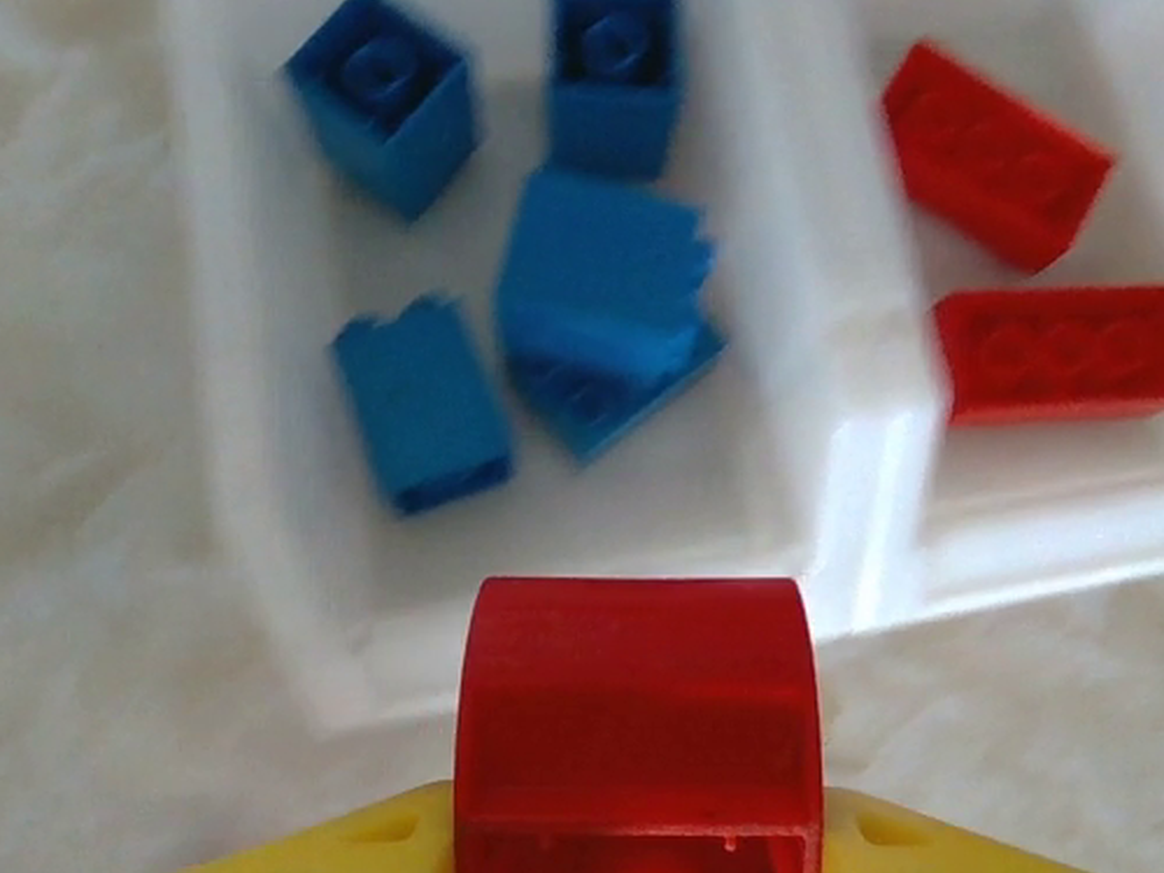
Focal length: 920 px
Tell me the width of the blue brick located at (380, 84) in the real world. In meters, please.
0.045 meters
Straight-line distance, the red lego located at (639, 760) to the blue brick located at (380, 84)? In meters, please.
0.191 meters
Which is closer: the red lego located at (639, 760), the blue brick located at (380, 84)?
The red lego
